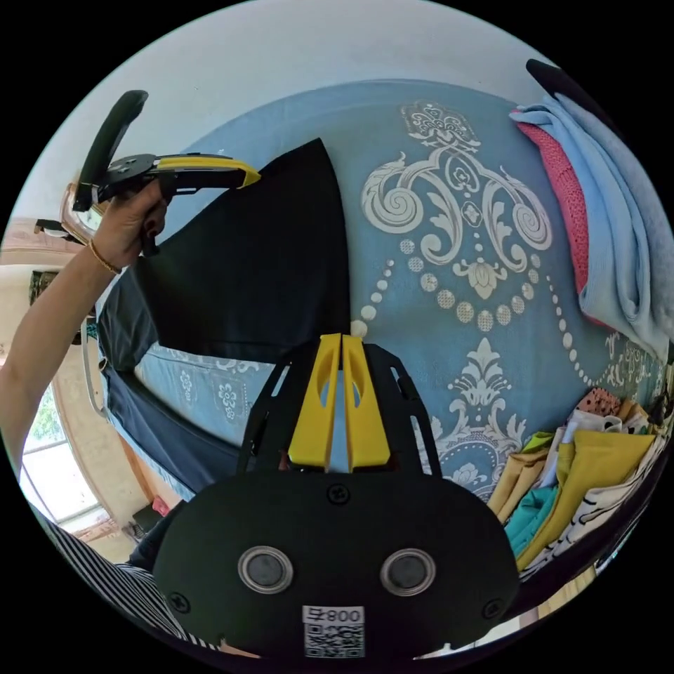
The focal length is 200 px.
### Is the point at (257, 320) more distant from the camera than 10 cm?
Yes.

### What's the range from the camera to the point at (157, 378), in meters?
0.335 m.

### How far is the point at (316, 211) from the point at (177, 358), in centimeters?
34.2 cm.

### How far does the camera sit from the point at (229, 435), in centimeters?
27.3 cm.

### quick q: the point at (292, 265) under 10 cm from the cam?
No.

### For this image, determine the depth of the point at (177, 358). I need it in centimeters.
30.2 cm.

